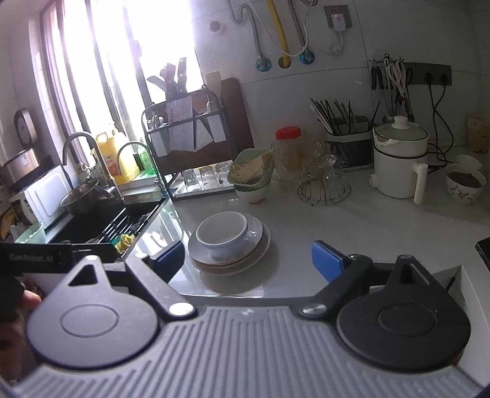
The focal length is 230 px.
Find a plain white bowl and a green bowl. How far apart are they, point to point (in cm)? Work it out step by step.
Plain white bowl: pixel (252, 197), depth: about 66.3 cm
Green bowl: pixel (249, 154), depth: about 70.7 cm
Difference in the image plane: about 13.3 cm
Depth difference = 70.7 - 66.3 = 4.4 cm
Distance = sqrt(difference in the image plane^2 + depth difference^2) = sqrt(13.3^2 + 4.4^2) = 14.0 cm
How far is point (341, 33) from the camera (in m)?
0.59
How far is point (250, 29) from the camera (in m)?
0.64
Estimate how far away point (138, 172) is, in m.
1.12
